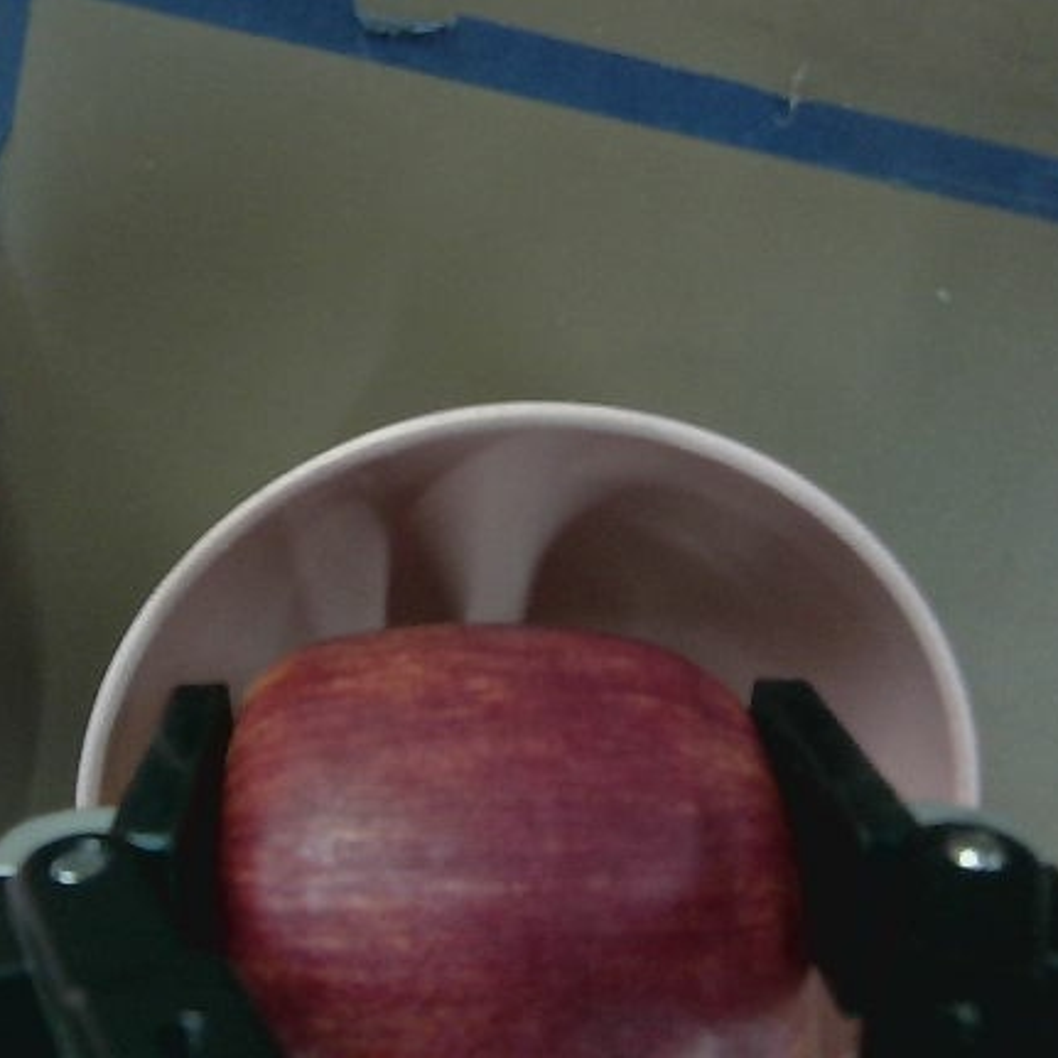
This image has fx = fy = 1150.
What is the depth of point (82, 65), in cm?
17.8
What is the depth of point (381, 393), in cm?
19.1
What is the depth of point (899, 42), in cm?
17.8
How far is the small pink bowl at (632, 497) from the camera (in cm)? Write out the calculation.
True size ≈ 12.2 cm
Edges: (142, 605), (925, 601)
Apparent size = √((925 - 142)² + (605 - 601)²) = 783 px
Distance from the camera = focal length × true size / apparent size = 1150 × 12.2 / 783 = 17.9 cm
